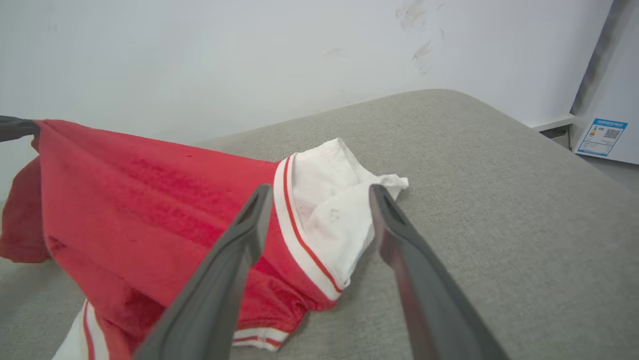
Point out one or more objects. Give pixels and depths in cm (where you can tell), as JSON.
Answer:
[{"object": "pale wall", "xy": [249, 60], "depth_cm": 53.5}, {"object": "sticker", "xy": [601, 138]}]

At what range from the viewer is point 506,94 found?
0.67 metres

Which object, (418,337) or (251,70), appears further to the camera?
(251,70)

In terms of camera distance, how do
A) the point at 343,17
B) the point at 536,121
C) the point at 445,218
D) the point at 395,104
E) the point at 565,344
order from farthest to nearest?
1. the point at 536,121
2. the point at 343,17
3. the point at 395,104
4. the point at 445,218
5. the point at 565,344

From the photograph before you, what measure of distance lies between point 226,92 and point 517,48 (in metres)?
0.74

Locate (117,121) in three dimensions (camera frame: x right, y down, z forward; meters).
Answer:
(-0.482, -0.135, 0.568)

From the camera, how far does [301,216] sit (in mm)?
211

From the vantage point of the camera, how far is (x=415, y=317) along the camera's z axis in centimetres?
6.4

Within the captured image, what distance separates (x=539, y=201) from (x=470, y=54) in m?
0.53

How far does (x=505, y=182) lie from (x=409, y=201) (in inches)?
4.00

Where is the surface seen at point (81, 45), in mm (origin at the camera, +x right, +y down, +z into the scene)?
(-486, -271, 470)

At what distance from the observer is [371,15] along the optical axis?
0.52m

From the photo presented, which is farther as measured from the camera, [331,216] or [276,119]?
[276,119]

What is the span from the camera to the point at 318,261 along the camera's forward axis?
178mm

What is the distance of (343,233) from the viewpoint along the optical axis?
0.19 metres

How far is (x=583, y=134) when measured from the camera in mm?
690

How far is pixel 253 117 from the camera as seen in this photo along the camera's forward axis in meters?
0.61

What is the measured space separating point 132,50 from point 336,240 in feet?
1.95
